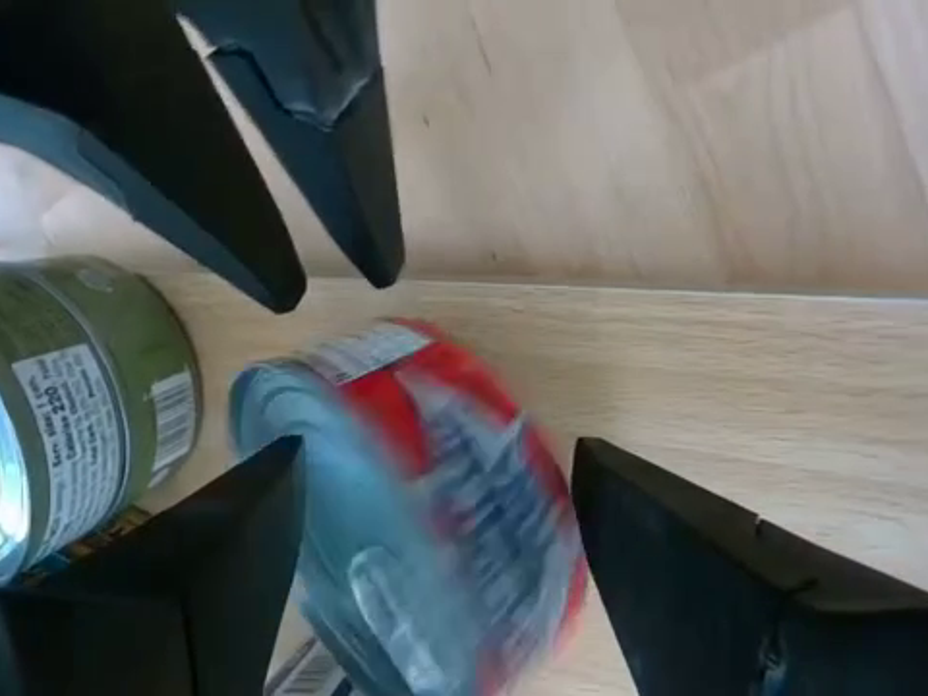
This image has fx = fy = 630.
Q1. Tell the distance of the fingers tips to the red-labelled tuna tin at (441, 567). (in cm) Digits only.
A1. 1.8

